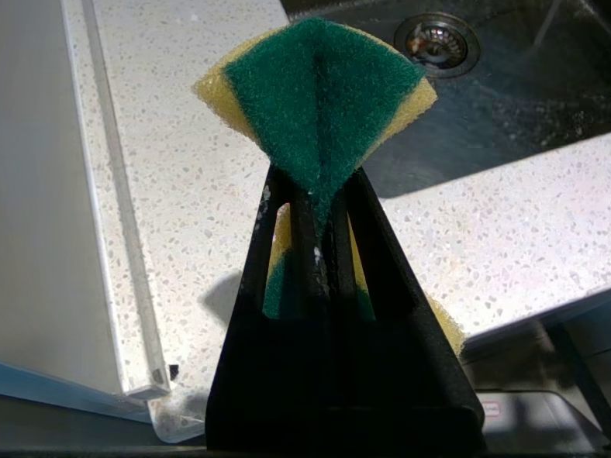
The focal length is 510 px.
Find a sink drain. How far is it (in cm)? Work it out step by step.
Position in the image: (436, 40)
Endpoints: (409, 18), (471, 68)
Size in pixels = √((471 - 409)² + (68 - 18)²) = 80 px
Actual size ≈ 11.4 cm
Distance = focal length × actual size / size in pixels = 510 × 11.4 / 80 = 72.7 cm
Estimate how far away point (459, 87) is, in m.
0.667
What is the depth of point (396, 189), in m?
0.590
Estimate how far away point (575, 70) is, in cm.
67.6
